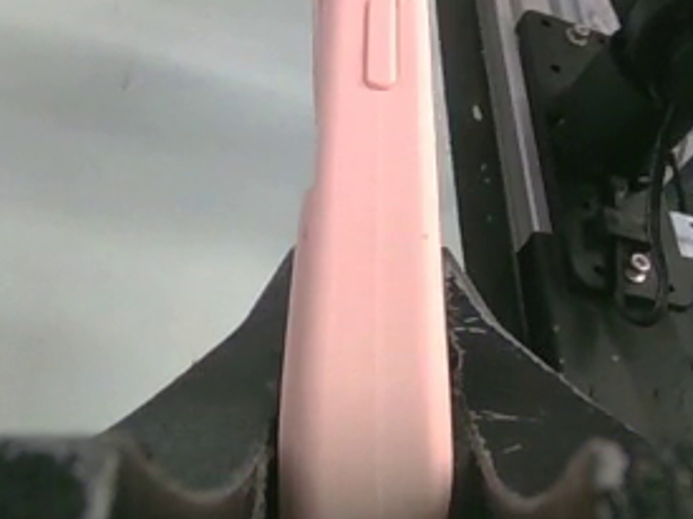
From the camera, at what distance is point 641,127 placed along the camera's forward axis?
47.5 centimetres

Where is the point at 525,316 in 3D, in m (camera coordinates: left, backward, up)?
(-0.083, -0.460, -0.026)

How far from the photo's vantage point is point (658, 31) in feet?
1.397

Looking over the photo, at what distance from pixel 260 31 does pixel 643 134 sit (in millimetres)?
199

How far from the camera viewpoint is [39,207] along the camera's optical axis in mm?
387

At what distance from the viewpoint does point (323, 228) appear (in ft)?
0.289

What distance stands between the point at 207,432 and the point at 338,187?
0.080 ft

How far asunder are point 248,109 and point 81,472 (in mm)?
430

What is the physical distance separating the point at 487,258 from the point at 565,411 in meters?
0.386

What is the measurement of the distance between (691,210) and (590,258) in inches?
4.12

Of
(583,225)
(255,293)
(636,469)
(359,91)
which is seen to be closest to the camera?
(636,469)

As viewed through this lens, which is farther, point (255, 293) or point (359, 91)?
point (255, 293)

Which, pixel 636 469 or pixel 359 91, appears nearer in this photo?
pixel 636 469

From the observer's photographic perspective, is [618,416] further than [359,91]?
Yes

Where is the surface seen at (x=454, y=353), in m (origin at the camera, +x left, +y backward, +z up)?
(-0.011, -0.100, -0.009)

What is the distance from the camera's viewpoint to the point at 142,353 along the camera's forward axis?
0.369m

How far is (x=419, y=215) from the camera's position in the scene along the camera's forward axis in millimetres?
88

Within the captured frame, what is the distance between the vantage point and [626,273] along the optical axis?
471 mm

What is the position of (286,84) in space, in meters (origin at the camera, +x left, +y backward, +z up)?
(0.030, -0.479, 0.086)

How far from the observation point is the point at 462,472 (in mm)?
74

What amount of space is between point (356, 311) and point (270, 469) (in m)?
0.014

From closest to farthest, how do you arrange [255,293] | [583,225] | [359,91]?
[359,91] < [255,293] < [583,225]

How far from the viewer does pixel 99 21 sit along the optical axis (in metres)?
0.458
